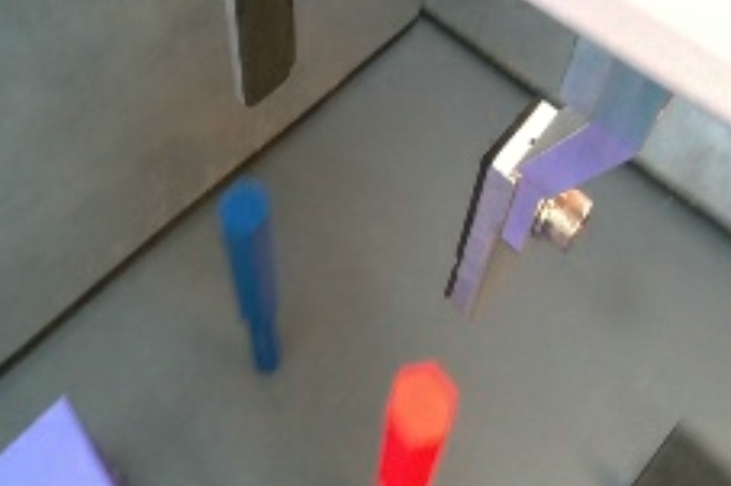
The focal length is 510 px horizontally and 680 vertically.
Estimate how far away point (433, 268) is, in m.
0.322
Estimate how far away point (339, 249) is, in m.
0.330
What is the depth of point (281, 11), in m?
0.163
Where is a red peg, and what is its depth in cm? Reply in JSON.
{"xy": [423, 403], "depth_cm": 17.2}
